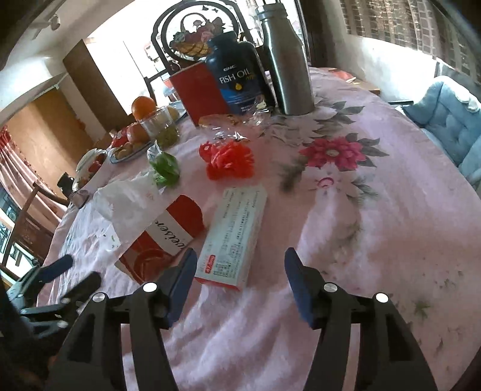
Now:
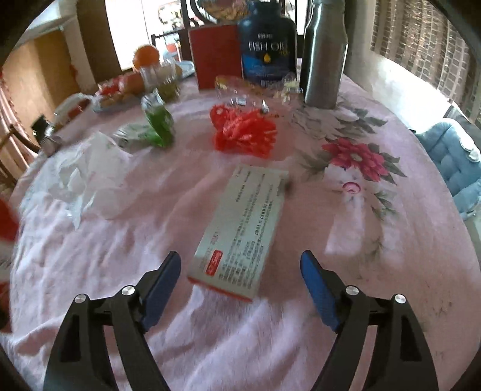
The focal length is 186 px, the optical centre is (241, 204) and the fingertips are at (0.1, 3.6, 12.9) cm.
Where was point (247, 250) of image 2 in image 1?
[231, 251]
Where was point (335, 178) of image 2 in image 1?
[310, 178]
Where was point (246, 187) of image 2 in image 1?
[230, 205]
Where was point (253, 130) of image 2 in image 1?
[232, 159]
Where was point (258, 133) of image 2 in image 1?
[237, 159]
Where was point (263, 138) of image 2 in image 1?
[243, 161]
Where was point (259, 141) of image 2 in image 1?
[240, 165]
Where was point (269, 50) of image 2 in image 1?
[237, 79]
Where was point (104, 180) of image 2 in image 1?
[131, 219]
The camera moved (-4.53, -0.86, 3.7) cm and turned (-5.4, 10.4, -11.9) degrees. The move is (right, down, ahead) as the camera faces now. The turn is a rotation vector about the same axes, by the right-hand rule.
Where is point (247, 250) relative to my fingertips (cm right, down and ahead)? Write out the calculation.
Match in image 1: (231, 251)
Lens distortion: small
Without the rotation = (231, 251) rotated by (5.4, -10.4, 11.9) degrees = (189, 227)
Parallax in x = 189 - 247 = -58 px
Pixels from centre = 189 - 241 = -52 px
Depth = (focal length * move right - pixels from centre * move ahead) / parallax = (186 * (-4.53) - (-52) * 3.7) / (-58) = (-842.58 - (-192.4)) / (-58) = -650.18 / (-58) = 11.2 cm
Right of the camera = (x - centre x) * depth / focal length = (247 - 241) * 11.2 / 186 = 0.4 cm
Down from the camera = (y - centre y) * depth / focal length = (250 - 204) * 11.2 / 186 = 2.8 cm
Offset = (right, down, depth) - fingertips = (0.4, 2.8, 11.2) - (0.1, 3.6, 12.9) = (0.3, -0.8, -1.7) cm
Between the fingers? maybe
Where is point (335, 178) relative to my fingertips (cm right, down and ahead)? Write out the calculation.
Match in image 1: (310, 178)
Lens distortion: too large to triangulate
Estimated depth ≈ 16.4 cm
Right of the camera ≈ 9.2 cm
Down from the camera ≈ -2.5 cm
Offset = (right, down, depth) - fingertips = (9.2, -2.5, 16.4) - (0.1, 3.6, 12.9) = (9.1, -6.1, 3.5) cm
Between the fingers? no
